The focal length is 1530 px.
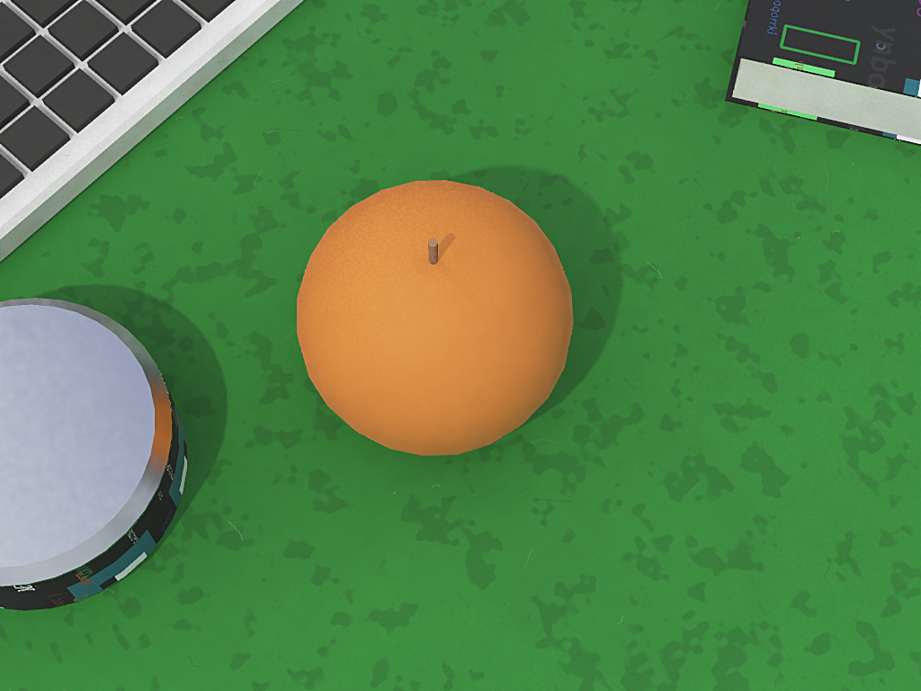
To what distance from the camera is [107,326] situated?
43.5cm

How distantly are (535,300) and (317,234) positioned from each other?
104mm

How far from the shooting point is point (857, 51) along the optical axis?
48.3 centimetres

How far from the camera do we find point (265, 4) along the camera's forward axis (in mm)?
505

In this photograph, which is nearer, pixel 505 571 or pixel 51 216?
pixel 505 571

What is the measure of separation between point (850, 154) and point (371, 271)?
18.3 cm

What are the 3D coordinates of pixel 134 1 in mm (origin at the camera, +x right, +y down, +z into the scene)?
(-107, -112, 501)

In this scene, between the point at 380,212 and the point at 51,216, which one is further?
the point at 51,216

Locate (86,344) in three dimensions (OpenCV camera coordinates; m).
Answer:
(-0.105, 0.000, 0.432)

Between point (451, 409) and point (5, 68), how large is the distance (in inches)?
7.78

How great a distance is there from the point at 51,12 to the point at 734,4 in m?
0.228

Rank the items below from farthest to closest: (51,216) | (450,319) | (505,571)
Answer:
(51,216) → (505,571) → (450,319)

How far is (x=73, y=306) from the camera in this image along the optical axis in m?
0.439

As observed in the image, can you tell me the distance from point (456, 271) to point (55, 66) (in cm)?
17.2

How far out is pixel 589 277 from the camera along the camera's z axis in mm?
480

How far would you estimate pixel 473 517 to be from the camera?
449mm

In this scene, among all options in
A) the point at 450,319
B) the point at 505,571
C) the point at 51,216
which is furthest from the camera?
the point at 51,216

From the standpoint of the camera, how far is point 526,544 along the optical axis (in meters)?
0.445

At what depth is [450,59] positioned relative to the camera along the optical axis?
513 mm

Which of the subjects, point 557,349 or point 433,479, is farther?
point 433,479

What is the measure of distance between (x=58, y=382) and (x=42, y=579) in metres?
0.055

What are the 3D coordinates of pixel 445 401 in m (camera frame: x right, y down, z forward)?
(-0.004, 0.015, 0.404)

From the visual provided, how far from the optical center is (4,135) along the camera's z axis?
480 mm
